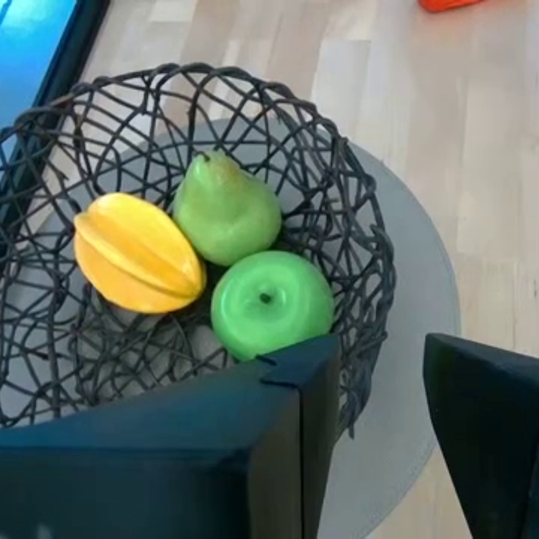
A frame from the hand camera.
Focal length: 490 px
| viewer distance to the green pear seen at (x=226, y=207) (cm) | 33.2 |
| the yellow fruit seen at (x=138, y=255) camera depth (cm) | 33.7 |
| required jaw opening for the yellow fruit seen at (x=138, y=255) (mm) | 96 |
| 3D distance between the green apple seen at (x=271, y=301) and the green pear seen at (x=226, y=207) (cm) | 7.4 |
